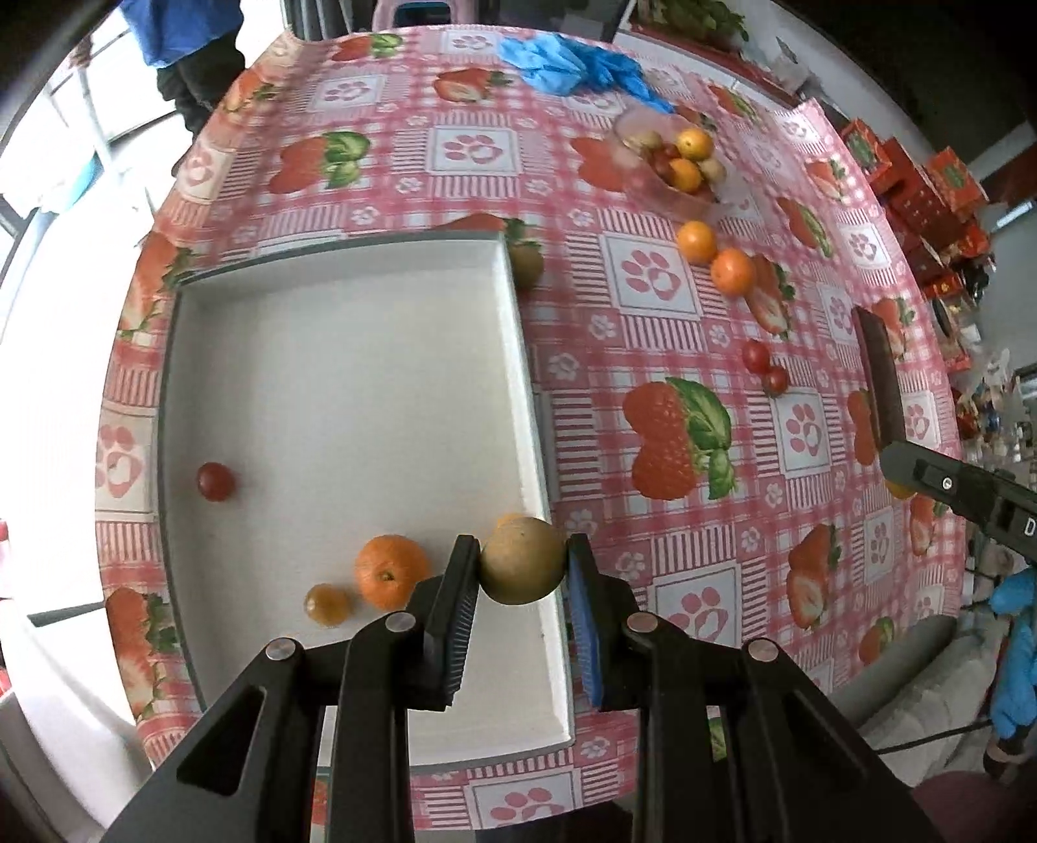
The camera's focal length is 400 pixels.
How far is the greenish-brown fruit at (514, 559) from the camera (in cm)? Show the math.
Actual size ≈ 2.5 cm
Edge pixels: (480, 559), (565, 559)
Size in the image = 565 − 480 = 85 px
Distance = focal length × actual size / size in the image = 400 × 2.5 / 85 = 11.8 cm
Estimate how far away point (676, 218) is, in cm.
27.4
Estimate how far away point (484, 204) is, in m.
0.258
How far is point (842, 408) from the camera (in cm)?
29.9
